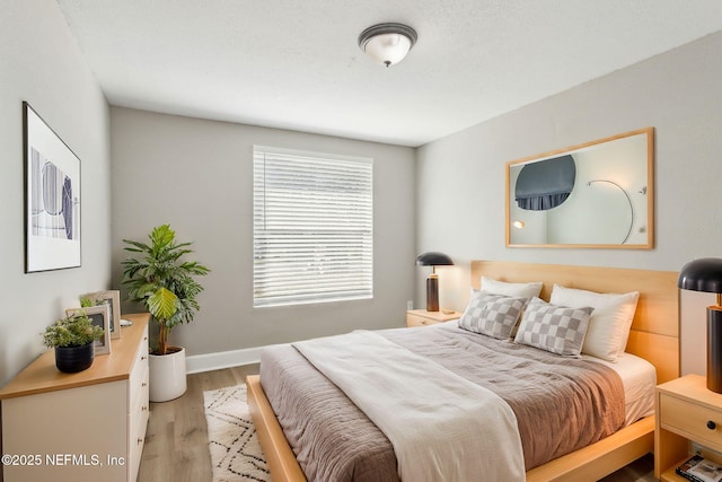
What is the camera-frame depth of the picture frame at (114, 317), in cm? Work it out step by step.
Edge pixels: (112, 289), (112, 339)
Actual size across the view: about 32.2 cm
Size in pixels = 339 - 289 = 50 px
Focal length: about 370 px
Depth = focal length * actual size / size in pixels = 370 * 32.2 / 50 = 238.3 cm
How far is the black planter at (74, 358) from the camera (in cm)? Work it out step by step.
Edge pixels: (54, 357), (93, 357)
Actual size across the view: about 17.2 cm
Size in pixels = 93 - 54 = 39 px
Depth = focal length * actual size / size in pixels = 370 * 17.2 / 39 = 163.2 cm
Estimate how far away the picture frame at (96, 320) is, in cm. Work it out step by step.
Edge pixels: (94, 305), (94, 355)
Actual size across the view: about 26.3 cm
Size in pixels = 355 - 305 = 50 px
Depth = focal length * actual size / size in pixels = 370 * 26.3 / 50 = 194.6 cm
